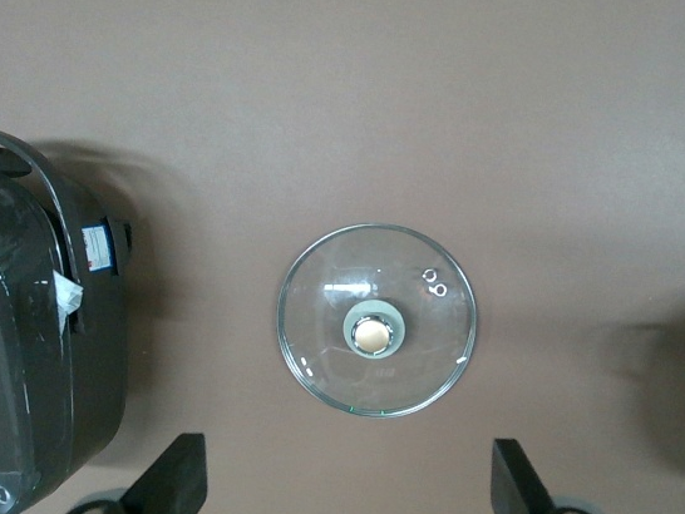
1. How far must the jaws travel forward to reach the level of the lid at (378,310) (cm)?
38.3
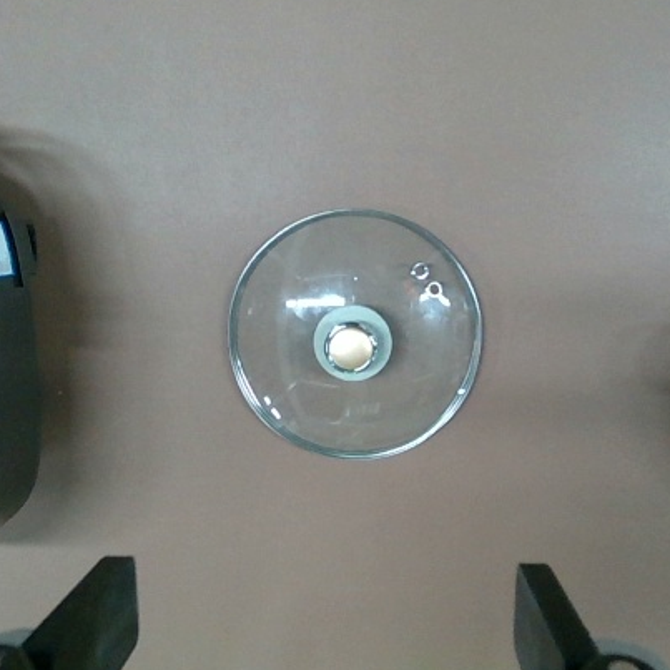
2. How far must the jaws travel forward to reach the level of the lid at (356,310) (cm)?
42.0
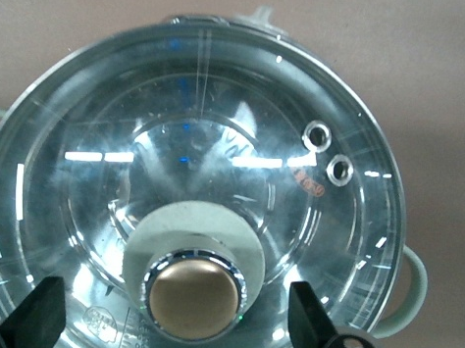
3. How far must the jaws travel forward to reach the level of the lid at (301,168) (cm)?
7.0
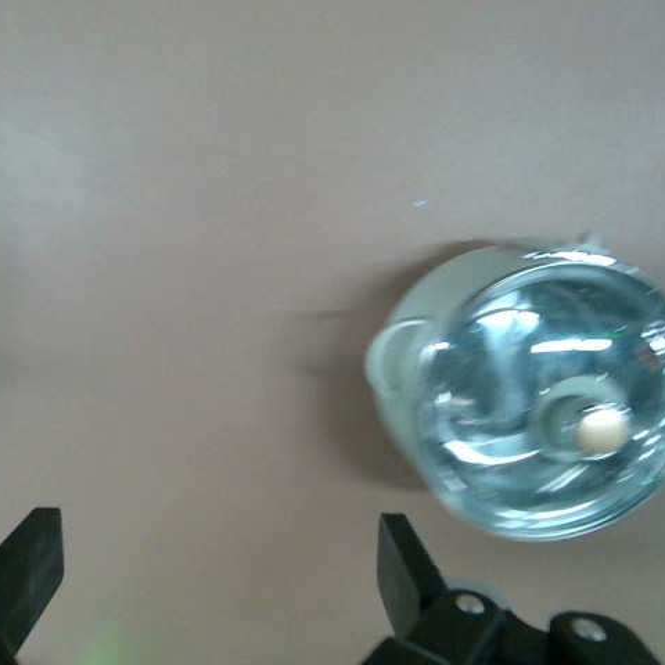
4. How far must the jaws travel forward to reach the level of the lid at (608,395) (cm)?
22.8
